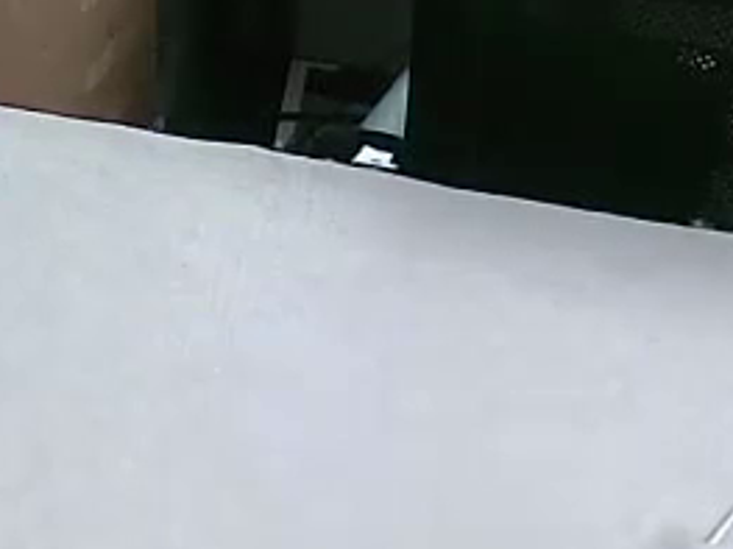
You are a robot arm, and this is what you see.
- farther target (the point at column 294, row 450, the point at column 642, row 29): The point at column 642, row 29.
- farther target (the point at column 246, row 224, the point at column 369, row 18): The point at column 369, row 18.
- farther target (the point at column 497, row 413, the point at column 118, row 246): The point at column 118, row 246.
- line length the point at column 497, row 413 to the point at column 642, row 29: 33 centimeters.
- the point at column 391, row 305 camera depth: 43 centimeters.
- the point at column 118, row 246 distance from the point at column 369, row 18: 190 centimeters.
